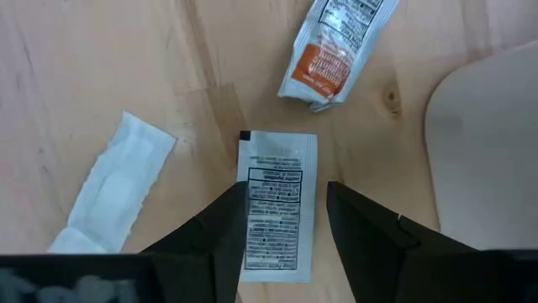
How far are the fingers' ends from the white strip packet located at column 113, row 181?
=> 6.8 centimeters
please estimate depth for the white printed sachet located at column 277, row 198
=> 10.9 centimeters
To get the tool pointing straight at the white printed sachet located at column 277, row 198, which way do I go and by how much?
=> left 0.7 centimeters, then down 0.0 centimeters
